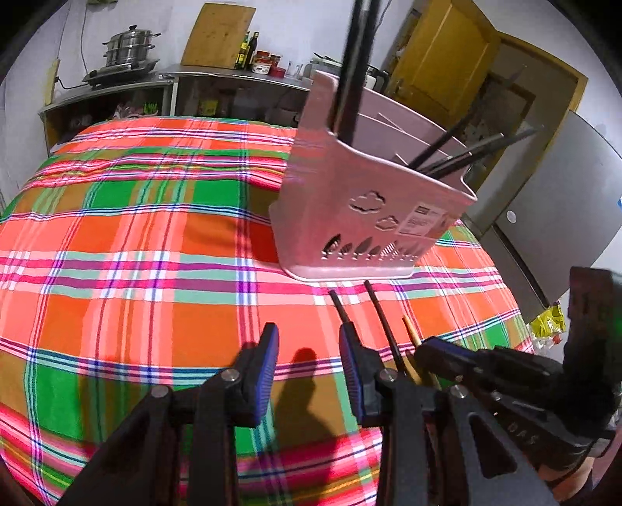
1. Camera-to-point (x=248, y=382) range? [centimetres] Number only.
7.7
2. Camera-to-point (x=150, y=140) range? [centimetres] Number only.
25.7
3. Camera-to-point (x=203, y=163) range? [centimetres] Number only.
23.9
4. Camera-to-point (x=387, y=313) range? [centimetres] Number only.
19.1
